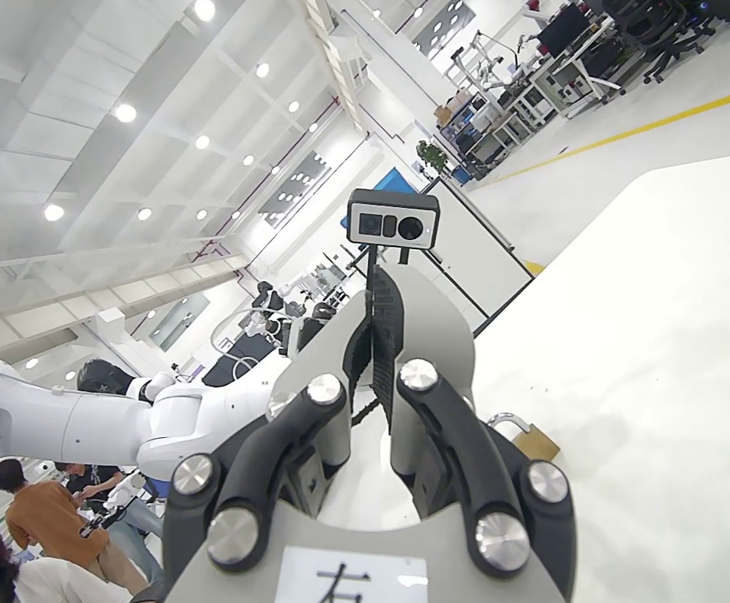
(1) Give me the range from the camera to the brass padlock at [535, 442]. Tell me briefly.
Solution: 31 cm from the camera.
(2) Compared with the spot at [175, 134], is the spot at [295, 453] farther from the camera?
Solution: No.
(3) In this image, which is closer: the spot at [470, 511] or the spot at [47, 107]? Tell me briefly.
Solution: The spot at [470, 511], I think.
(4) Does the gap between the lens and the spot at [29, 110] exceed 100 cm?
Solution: Yes.
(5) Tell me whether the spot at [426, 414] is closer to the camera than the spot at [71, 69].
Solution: Yes.
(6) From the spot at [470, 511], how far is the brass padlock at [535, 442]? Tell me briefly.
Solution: Around 29 cm, point to point.
